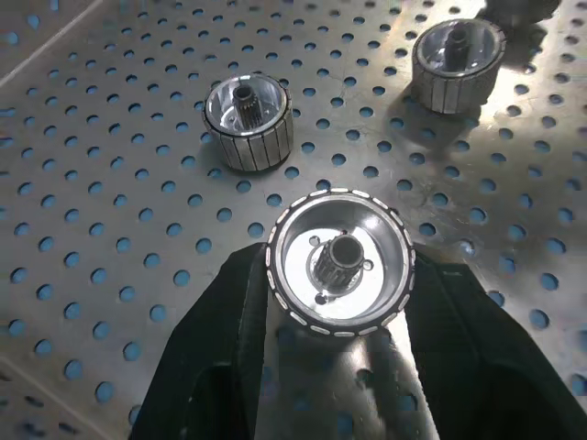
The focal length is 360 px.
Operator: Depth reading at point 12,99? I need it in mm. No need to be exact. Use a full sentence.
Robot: The distance between the lens and point 12,99 is 195 mm.
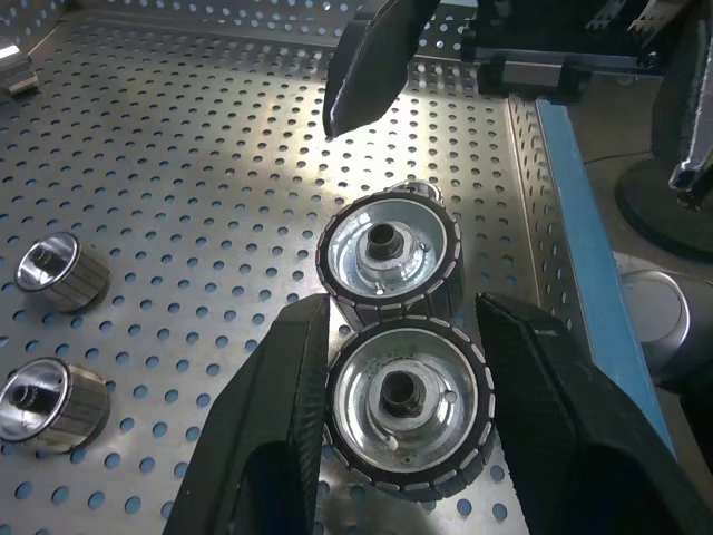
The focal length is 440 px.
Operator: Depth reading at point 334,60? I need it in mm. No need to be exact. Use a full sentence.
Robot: The distance between the lens and point 334,60 is 122 mm.
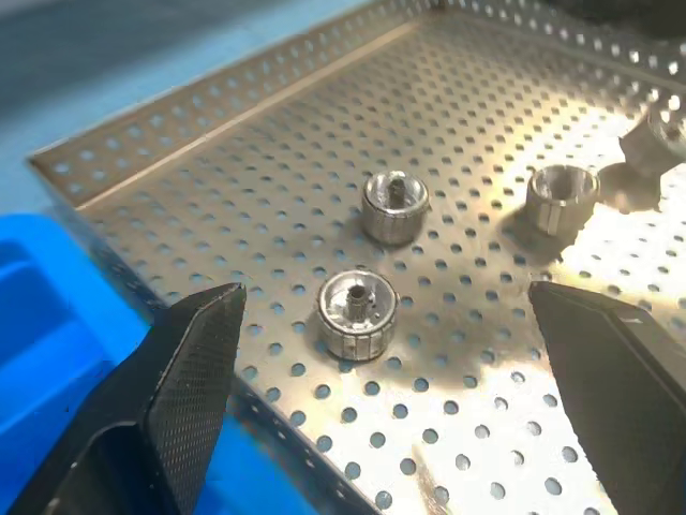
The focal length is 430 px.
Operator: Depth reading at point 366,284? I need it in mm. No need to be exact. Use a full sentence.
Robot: The distance between the lens and point 366,284 is 185 mm.
